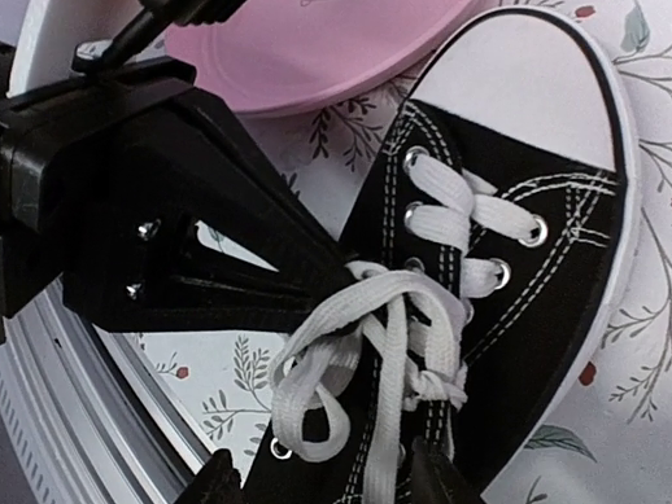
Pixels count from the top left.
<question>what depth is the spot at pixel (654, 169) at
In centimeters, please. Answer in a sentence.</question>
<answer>The spot at pixel (654, 169) has a depth from the camera of 12.6 cm.</answer>
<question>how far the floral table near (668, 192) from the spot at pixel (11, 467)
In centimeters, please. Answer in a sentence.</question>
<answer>A string stretched from the floral table near (668, 192) to the spot at pixel (11, 467) would measure 44.5 cm.</answer>
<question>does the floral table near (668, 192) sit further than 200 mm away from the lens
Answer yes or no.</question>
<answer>No.</answer>
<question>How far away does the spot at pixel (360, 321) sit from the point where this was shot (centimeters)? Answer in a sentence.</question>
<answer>The spot at pixel (360, 321) appears at a camera distance of 11.7 cm.</answer>
